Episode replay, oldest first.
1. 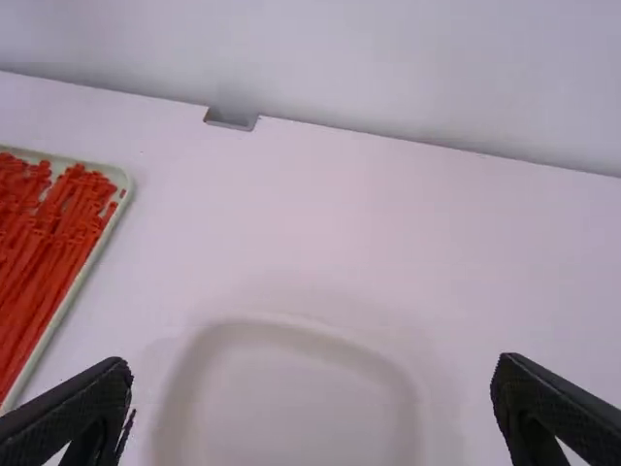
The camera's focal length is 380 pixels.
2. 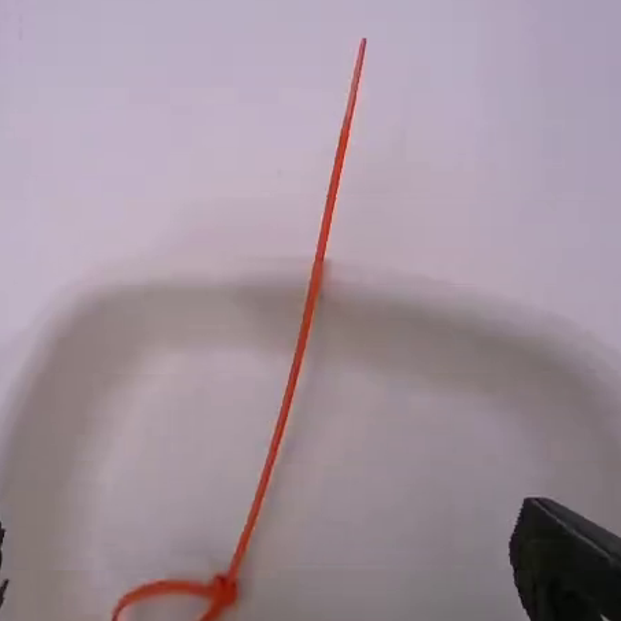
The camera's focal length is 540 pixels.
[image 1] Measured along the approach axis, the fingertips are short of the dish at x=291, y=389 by 15.2 cm.
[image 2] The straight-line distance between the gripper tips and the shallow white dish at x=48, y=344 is 11.4 cm.
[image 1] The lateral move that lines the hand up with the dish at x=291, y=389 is 1.8 cm left.
